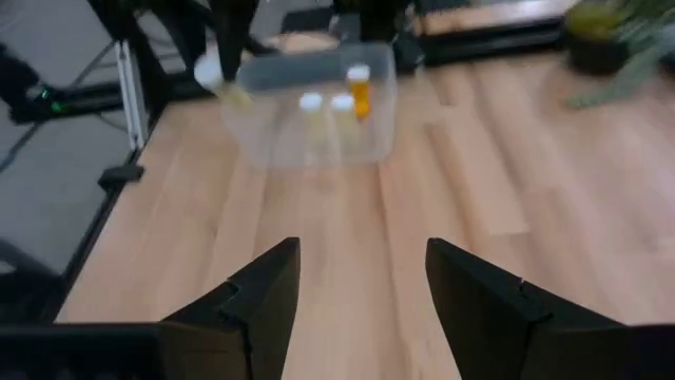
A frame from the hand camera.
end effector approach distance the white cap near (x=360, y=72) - 35.0 centimeters
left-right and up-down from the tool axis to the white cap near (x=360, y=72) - 1.9 centimeters right, 4.6 centimeters up
